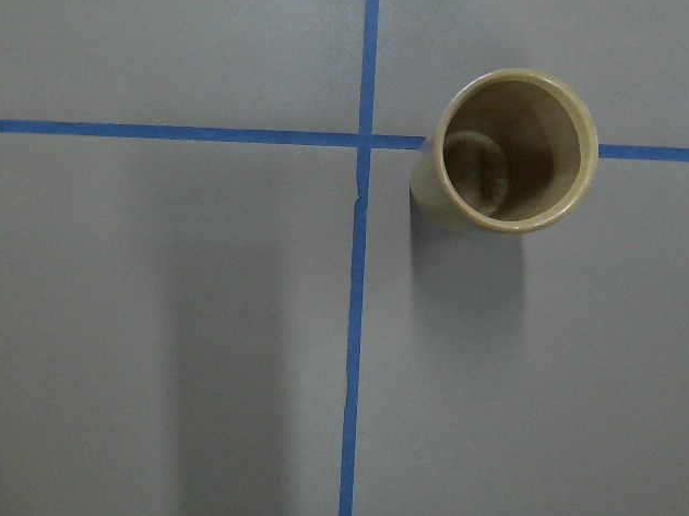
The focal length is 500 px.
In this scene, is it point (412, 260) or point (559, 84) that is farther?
point (412, 260)

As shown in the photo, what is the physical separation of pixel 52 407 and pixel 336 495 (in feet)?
0.766

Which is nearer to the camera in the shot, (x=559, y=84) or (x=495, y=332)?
(x=559, y=84)

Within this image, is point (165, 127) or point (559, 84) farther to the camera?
point (165, 127)

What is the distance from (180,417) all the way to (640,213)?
0.387 metres

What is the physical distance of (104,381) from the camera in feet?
1.297

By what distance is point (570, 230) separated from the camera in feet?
1.262

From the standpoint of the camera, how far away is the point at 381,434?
0.394 m

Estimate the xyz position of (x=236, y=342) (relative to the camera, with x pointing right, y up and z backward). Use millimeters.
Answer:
(-84, -65, -393)

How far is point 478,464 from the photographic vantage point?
39.3 centimetres

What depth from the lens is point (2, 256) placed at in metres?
0.393

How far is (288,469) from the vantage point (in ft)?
1.298

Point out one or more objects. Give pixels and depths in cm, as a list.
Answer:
- tan cup (509, 147): 36.4 cm

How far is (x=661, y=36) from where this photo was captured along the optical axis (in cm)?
37.8

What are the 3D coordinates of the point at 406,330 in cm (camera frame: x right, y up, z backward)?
(4.8, -5.6, -39.0)

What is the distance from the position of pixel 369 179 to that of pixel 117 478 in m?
0.307

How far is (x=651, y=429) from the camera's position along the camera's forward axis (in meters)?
0.389

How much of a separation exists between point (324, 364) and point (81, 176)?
23.8 centimetres
